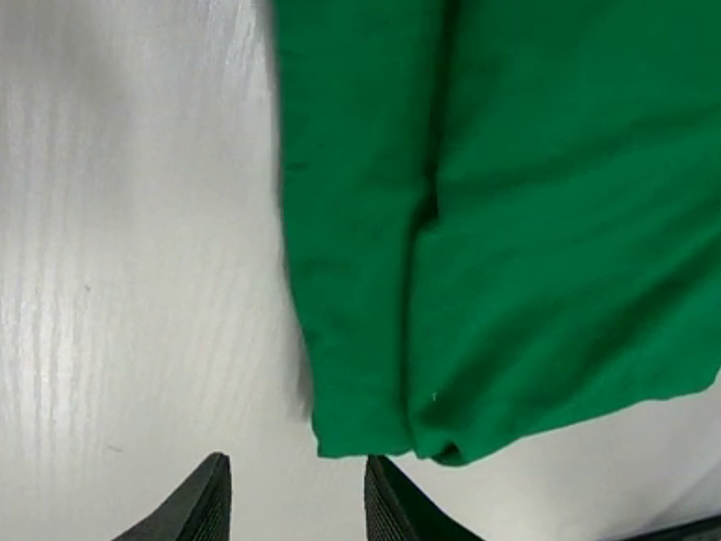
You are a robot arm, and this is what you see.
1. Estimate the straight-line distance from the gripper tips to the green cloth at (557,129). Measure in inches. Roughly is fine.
~4 in
